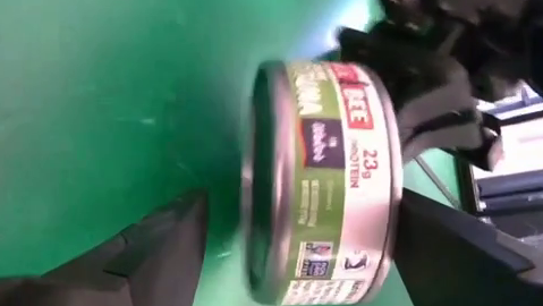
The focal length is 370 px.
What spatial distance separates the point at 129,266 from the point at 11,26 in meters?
0.093

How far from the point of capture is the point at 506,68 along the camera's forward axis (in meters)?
0.154

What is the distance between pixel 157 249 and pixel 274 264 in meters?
0.035

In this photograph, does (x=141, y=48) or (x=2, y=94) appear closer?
(x=2, y=94)

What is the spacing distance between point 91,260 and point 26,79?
0.247 ft

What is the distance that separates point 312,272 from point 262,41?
0.512 feet

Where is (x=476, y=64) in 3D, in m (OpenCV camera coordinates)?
(0.090, -0.039, 0.161)

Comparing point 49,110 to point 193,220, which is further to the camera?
point 49,110

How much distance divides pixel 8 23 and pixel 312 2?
22.4cm

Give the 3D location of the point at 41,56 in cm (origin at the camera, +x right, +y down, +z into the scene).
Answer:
(-7.3, -3.1, 11.4)

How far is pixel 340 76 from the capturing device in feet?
0.340

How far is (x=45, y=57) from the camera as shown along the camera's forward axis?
0.115 m

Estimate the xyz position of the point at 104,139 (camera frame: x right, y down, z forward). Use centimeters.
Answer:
(-5.8, -0.5, 12.6)

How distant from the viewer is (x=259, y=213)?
3.96 inches

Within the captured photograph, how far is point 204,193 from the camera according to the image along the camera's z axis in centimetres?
10.1

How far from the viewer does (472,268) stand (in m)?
0.069

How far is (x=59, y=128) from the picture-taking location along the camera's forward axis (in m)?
0.114

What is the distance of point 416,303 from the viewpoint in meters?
0.090

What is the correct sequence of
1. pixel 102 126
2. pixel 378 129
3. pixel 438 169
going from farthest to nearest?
pixel 438 169 > pixel 102 126 > pixel 378 129

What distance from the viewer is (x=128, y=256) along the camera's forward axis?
65mm

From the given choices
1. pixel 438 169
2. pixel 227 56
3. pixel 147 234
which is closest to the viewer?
pixel 147 234

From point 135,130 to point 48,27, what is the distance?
0.145ft
